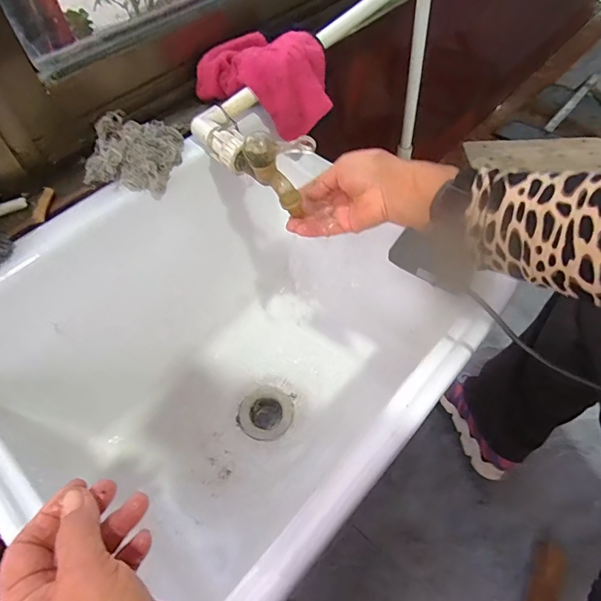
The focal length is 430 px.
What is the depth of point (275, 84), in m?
0.511
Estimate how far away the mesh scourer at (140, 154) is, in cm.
48.7
